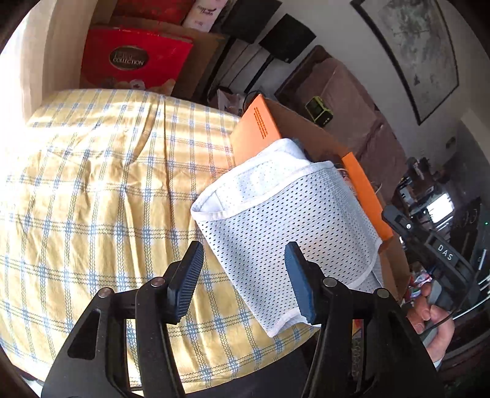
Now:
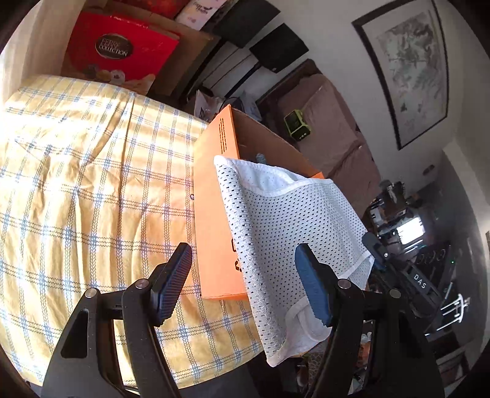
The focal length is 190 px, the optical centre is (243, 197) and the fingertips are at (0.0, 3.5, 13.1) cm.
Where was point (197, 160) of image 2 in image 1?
[236, 150]
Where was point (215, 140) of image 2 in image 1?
[253, 129]
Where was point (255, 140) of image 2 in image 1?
[289, 126]
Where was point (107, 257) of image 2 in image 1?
[163, 249]
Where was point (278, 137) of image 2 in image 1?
[308, 121]
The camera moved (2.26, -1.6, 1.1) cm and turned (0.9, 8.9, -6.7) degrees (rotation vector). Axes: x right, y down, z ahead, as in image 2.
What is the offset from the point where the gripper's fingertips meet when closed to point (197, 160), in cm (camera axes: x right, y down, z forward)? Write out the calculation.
Same point in image 1: (236, 150)
Lens distortion: too large to triangulate
Estimated depth ≈ 26.9 cm
Right of the camera ≈ -6.8 cm
Down from the camera ≈ -5.5 cm
From the fingertips = (right, down, depth) - fingertips = (-6.8, -5.5, 26.9) - (0.0, 3.5, 13.1) = (-6.8, -9.0, 13.8) cm
Between the fingers? no
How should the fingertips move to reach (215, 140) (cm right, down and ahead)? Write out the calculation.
Same point in image 1: (253, 129)
Lens distortion: too large to triangulate
Estimated depth ≈ 23.7 cm
Right of the camera ≈ -3.6 cm
Down from the camera ≈ -7.3 cm
From the fingertips = (right, down, depth) - fingertips = (-3.6, -7.3, 23.7) - (0.0, 3.5, 13.1) = (-3.6, -10.8, 10.6) cm
Between the fingers? no
